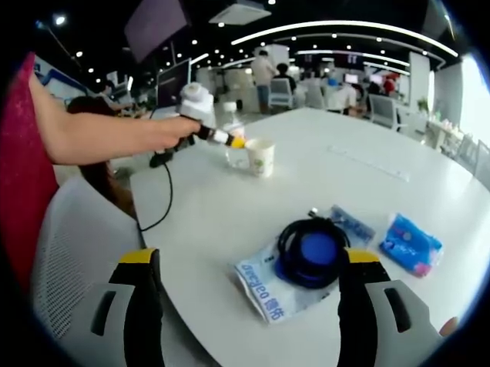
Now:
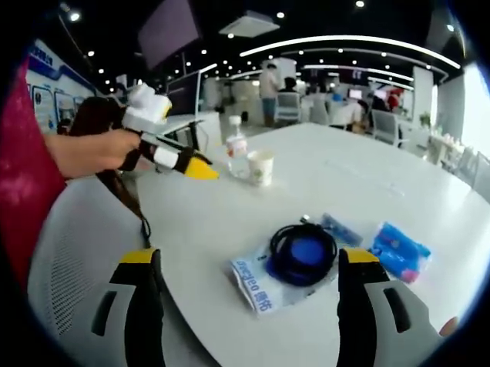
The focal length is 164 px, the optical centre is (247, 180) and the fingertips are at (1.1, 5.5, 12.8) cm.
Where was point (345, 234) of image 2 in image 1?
[356, 227]
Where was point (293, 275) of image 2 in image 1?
[305, 276]
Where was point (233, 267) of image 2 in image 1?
[238, 272]
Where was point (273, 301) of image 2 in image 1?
[285, 308]
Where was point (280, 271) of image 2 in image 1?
[290, 272]
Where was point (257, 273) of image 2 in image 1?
[265, 277]
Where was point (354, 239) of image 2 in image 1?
[366, 233]
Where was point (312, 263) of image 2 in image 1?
[324, 262]
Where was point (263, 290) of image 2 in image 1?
[273, 297]
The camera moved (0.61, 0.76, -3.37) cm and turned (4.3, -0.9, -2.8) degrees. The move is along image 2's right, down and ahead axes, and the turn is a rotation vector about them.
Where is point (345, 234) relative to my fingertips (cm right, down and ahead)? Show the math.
Same point in image 1: (356, 227)
Lens distortion: too large to triangulate
Depth ≈ 24.2 cm
Right of the camera ≈ 17.4 cm
Down from the camera ≈ 9.7 cm
Offset = (right, down, depth) - fingertips = (17.4, 9.7, 24.2) - (1.1, 5.5, 12.8) = (16.3, 4.2, 11.4) cm
Between the fingers? no
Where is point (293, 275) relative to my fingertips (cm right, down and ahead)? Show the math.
Same point in image 1: (305, 276)
Lens distortion: too large to triangulate
Depth ≈ 20.3 cm
Right of the camera ≈ 6.8 cm
Down from the camera ≈ 13.9 cm
Offset = (right, down, depth) - fingertips = (6.8, 13.9, 20.3) - (1.1, 5.5, 12.8) = (5.7, 8.4, 7.5) cm
Between the fingers? no
